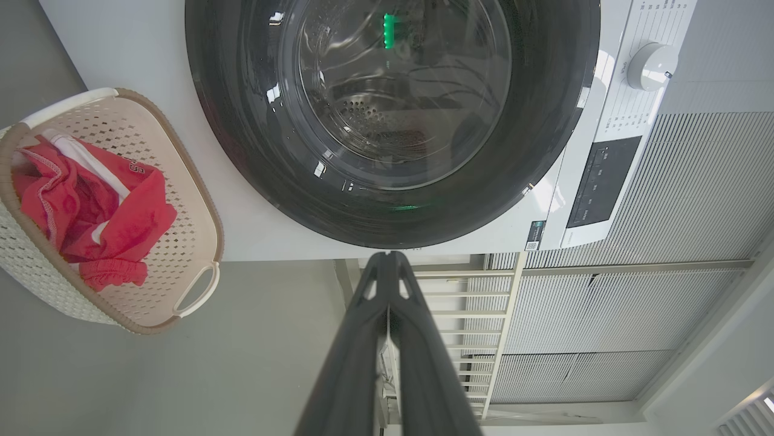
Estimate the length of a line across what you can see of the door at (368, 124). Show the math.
Physical size: about 47.3 cm
Endpoints: (210, 124), (574, 124)
Size in pixels = 574 - 210 = 364 px
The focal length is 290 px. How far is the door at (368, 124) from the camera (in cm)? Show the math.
Depth = focal length * physical size / size in pixels = 290 * 47.3 / 364 = 37.7 cm
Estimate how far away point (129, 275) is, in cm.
30.7
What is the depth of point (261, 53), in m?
0.35
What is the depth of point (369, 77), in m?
0.42
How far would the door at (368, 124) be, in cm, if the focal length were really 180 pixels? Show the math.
Depth = focal length * physical size / size in pixels = 180 * 47.3 / 364 = 23.4 cm
